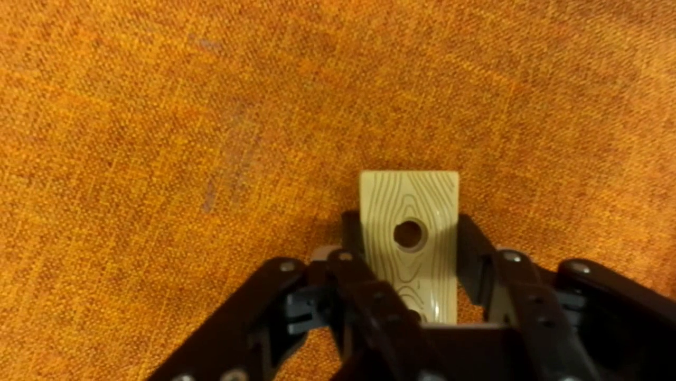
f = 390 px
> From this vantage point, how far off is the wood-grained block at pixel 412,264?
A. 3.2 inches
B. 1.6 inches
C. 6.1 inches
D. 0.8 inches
C.
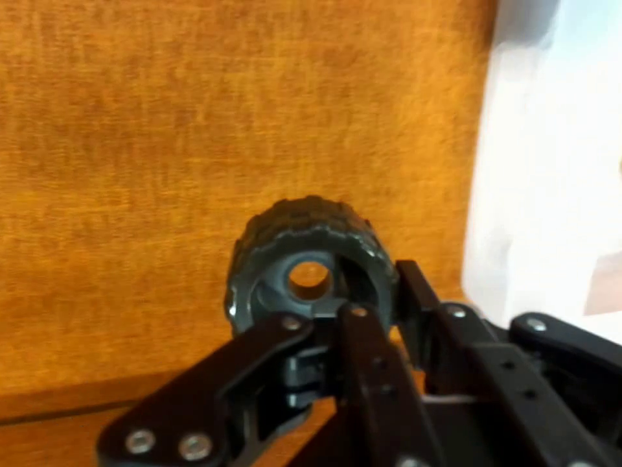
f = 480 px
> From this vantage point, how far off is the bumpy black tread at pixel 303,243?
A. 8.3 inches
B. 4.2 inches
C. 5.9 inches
C.
